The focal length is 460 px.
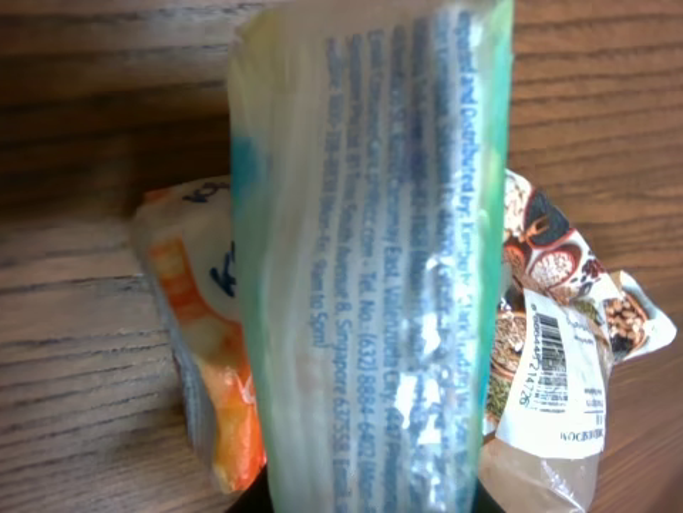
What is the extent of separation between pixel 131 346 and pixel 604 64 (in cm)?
17.7

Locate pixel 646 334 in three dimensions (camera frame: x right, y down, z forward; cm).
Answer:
(12.2, 3.1, 17.7)

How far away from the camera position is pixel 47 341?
113 millimetres

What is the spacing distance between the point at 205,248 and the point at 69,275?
0.042m

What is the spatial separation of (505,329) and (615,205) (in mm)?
121

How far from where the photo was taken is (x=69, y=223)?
0.106 metres

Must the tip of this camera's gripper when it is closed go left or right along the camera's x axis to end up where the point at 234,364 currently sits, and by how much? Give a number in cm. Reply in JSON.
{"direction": "left", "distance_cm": 2.6}

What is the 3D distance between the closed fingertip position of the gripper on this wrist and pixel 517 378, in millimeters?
39

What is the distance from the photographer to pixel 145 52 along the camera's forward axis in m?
0.101

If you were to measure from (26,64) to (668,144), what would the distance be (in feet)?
0.739

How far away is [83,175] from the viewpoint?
104mm

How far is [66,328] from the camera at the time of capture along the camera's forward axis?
11.4cm

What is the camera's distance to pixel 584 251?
0.428 ft

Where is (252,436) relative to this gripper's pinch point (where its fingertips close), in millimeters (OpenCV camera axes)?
(-25, 8, 13)

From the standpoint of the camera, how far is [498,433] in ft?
0.360

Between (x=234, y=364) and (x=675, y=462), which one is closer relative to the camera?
(x=234, y=364)

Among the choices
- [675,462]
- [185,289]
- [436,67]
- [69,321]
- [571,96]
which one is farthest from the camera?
[675,462]

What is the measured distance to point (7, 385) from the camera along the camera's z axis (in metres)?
0.114

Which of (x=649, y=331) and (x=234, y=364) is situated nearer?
(x=234, y=364)

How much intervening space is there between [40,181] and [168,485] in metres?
0.096

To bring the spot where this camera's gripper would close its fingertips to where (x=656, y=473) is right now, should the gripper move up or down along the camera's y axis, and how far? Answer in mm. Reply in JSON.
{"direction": "down", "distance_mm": 125}

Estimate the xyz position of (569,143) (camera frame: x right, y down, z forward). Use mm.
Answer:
(84, -42, 165)

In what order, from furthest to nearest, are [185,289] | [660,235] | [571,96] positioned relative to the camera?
1. [660,235]
2. [571,96]
3. [185,289]

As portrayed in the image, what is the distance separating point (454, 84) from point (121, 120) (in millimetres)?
81

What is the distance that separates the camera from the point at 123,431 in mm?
130

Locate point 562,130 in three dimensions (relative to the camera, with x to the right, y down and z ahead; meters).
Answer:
(0.080, -0.045, 0.161)

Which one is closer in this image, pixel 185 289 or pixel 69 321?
pixel 185 289
